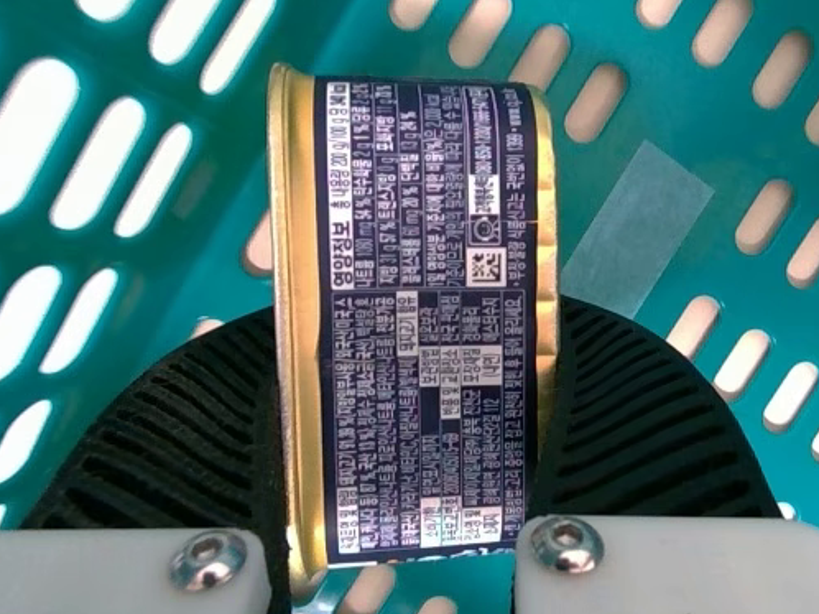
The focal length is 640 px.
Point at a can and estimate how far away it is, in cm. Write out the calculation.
Location: (425, 479)
Endpoints: (408, 81), (426, 556)
Size in pixels = √((426 - 408)² + (556 - 81)²) = 475 px
Actual size ≈ 8.0 cm
Distance from the camera = focal length · actual size / size in pixels = 640 · 8.0 / 475 = 10.8 cm
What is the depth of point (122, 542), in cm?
6.7
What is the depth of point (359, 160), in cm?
10.3
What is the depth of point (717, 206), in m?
0.178
